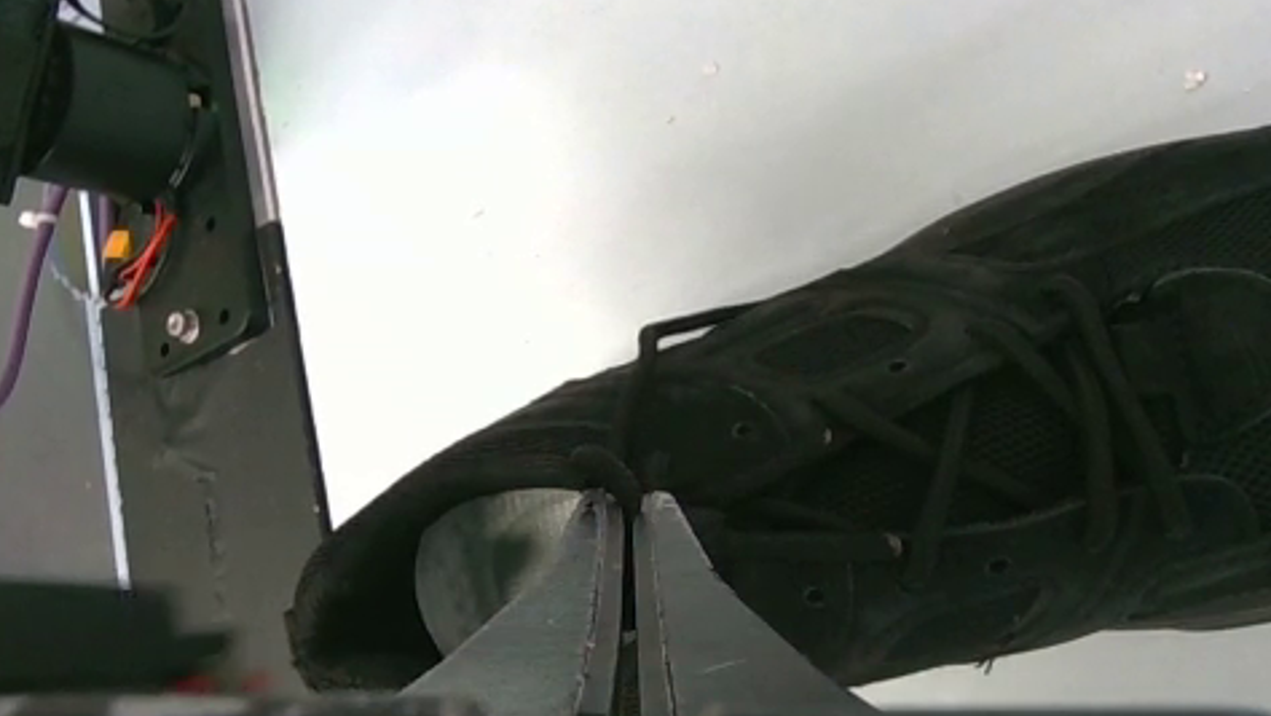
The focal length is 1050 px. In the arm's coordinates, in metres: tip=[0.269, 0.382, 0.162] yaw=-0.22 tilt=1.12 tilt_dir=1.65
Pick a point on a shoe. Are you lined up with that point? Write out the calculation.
Shoe: pixel (1167, 387)
Going straight down, the gripper lands at: (750, 518)
Gap right in the picture: about 0.065 m
Gap up in the picture: about 0.021 m
Picture right, in the arm's axes = (cos(yaw), sin(yaw)) = (cos(-0.22), sin(-0.22)) = (0.976, -0.218)
Picture up, in the arm's axes = (-sin(yaw), cos(yaw)) = (0.218, 0.976)
Move = gap right * picture right + gap up * picture up = 0.065 * (0.976, -0.218) + 0.021 * (0.218, 0.976) = (0.068, 0.006) m
Target = tip + move = (0.269, 0.382) + (0.068, 0.006) = (0.337, 0.388) m
Distance to move = sqrt(0.068^2 + 0.006^2) = 0.068 m
Lined up (within 0.02 m)? 0.068 >= 0.02, so no
